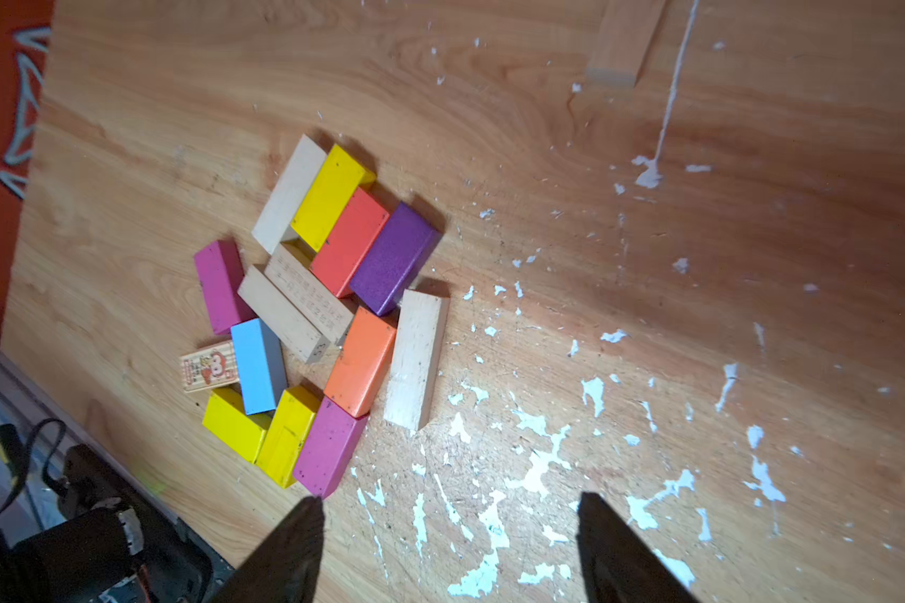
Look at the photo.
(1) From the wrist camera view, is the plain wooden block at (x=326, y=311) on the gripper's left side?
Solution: yes
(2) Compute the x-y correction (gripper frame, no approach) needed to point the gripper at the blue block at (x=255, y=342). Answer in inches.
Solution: 5.5in left, 1.6in down
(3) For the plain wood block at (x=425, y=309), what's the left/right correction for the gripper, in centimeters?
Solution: 1.7cm left
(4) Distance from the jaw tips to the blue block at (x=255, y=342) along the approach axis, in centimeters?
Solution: 15.1cm
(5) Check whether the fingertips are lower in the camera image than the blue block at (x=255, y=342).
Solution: yes
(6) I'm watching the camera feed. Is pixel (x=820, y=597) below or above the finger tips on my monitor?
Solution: below
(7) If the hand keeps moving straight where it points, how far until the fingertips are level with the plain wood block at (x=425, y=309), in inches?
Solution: 4.8in
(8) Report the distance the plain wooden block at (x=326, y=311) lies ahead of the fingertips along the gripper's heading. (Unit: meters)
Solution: 0.143m
